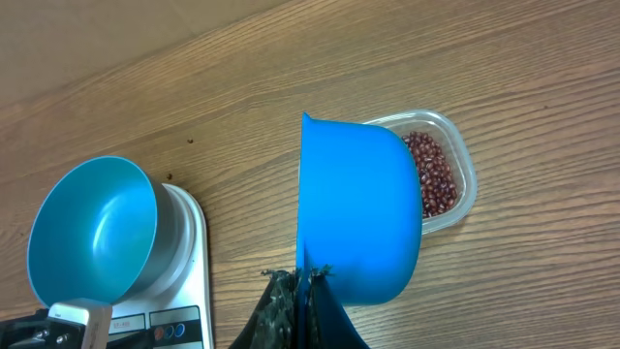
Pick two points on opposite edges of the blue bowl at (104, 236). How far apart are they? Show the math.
Actual span ≈ 16.5 cm
Edge pixels: (31, 233), (175, 226)
Apparent span = √((175 - 31)² + (233 - 226)²) = 144 px
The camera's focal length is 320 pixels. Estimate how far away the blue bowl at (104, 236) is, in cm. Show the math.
Distance from the camera = focal length · actual span / apparent span = 320 · 16.5 / 144 = 36.7 cm
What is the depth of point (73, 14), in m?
0.452
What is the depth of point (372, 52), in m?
0.424
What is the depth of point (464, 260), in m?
0.321
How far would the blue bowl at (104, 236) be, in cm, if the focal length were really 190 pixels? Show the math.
Distance from the camera = focal length · actual span / apparent span = 190 · 16.5 / 144 = 21.8 cm
